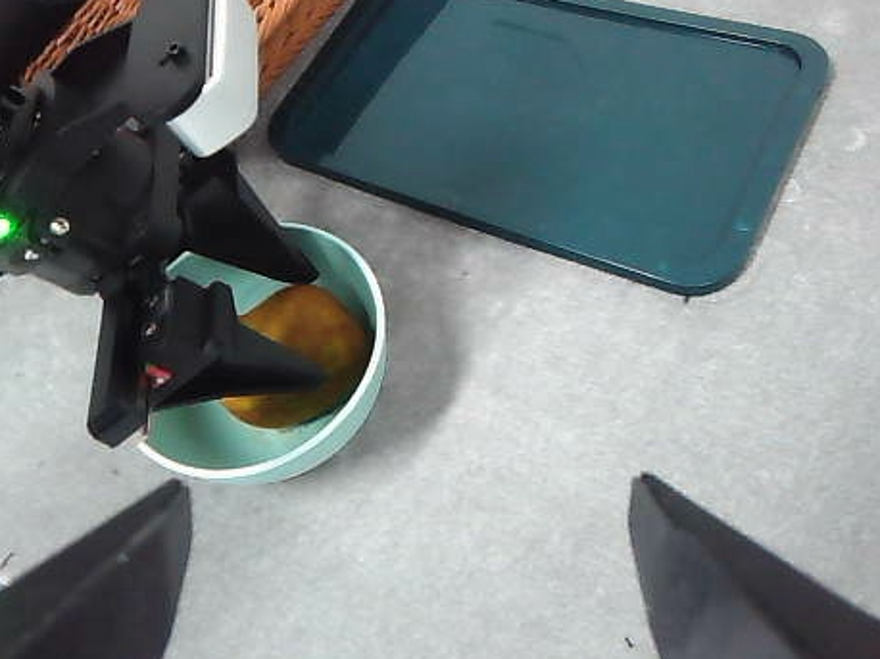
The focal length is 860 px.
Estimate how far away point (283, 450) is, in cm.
39.0
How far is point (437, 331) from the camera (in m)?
0.408
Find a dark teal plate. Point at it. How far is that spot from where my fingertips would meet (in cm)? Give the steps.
Where the fingertips would meet: at (416, 505), depth ≈ 12.3 cm
Dark teal plate: at (546, 106), depth ≈ 45.8 cm
Forward = object depth − fingertip depth = 45.8 − 12.3 = 33.5 cm
Right of the fingertips ≈ 7.1 cm
Down from the fingertips ≈ -13.1 cm
Total distance = √(forward² + right² + down²) = √(33.5² + 7.1² + (-13.1)²) = 36.7 cm
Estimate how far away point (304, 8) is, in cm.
49.5
